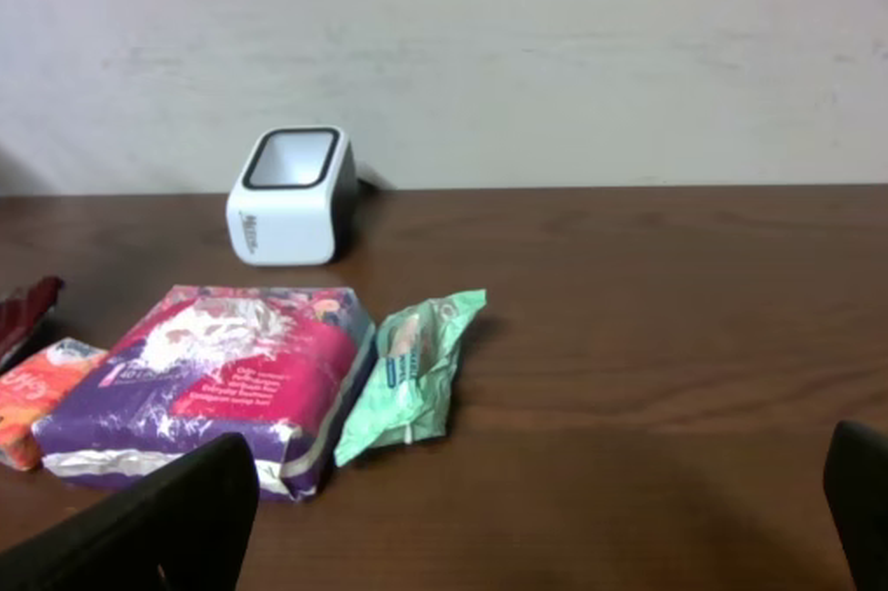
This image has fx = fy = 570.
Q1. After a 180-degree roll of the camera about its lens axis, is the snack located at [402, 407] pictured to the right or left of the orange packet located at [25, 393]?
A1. left

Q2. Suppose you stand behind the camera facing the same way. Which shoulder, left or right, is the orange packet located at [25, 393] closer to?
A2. left

